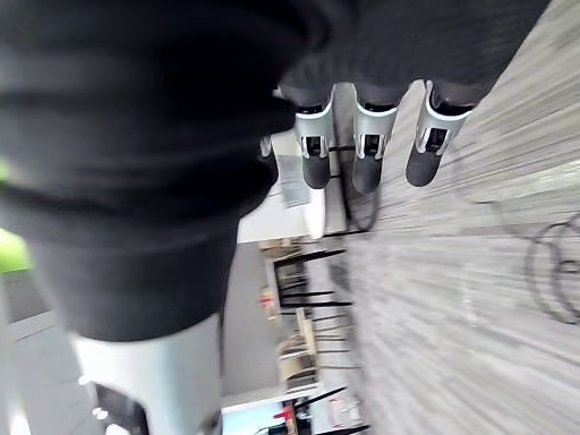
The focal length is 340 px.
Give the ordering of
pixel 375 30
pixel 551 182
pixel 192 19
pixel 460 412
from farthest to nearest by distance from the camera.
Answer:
pixel 460 412, pixel 551 182, pixel 375 30, pixel 192 19

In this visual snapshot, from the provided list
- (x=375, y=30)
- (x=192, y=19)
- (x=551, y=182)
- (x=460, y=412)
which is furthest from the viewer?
(x=460, y=412)

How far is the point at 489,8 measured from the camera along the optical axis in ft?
0.233

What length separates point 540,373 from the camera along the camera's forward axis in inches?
35.71

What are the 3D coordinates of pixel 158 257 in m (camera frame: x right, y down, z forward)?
(-0.025, 0.008, 0.065)

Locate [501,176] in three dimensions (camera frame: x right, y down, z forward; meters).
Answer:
(0.625, -0.122, 1.006)

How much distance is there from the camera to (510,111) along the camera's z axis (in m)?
0.951

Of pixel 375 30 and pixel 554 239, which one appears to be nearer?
pixel 375 30

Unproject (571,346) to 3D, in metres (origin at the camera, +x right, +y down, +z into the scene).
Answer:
(0.712, 0.324, 0.812)

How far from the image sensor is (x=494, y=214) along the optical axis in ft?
3.431

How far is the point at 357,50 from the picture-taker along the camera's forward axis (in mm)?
78

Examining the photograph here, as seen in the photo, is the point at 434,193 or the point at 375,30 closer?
the point at 375,30

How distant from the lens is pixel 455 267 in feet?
4.120

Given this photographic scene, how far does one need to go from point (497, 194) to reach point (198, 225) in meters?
1.158

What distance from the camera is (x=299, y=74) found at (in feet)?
0.301

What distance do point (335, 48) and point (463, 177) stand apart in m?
1.254

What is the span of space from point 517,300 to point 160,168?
1184 mm

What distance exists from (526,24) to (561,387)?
1.135 meters

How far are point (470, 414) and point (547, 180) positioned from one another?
0.936 m

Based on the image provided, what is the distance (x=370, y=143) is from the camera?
14.5cm

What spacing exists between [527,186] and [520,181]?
26mm

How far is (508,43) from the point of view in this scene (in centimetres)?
8.2

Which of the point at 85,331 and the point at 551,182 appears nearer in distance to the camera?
the point at 85,331
